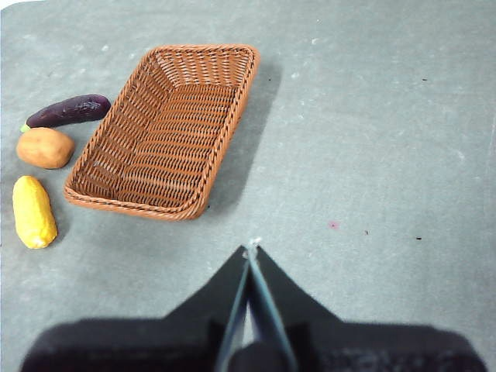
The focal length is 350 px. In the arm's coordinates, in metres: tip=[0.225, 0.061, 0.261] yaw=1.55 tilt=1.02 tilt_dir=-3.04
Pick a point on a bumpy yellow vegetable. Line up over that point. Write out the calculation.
Bumpy yellow vegetable: pixel (33, 211)
Spot straight below the gripper: (301, 366)
Error right in the image ≈ -0.332 m
Error up in the image ≈ 0.181 m
Image right, in the arm's axes = (cos(yaw), sin(yaw)) = (cos(1.55), sin(1.55)) = (0.021, 1.000)
Image up, in the arm's axes = (-sin(yaw), cos(yaw)) = (-1.000, 0.021)
Move = error right × image right + error up × image up = -0.332 × (0.021, 1.000) + 0.181 × (-1.000, 0.021) = (-0.188, -0.328) m
Target = tip + move = (0.225, 0.061) + (-0.188, -0.328) = (0.037, -0.267) m
Length of the move = √((-0.188)² + (-0.328)²) = 0.378 m
Lined up before moving (within 0.02 m)? 0.378 ≥ 0.02, so no
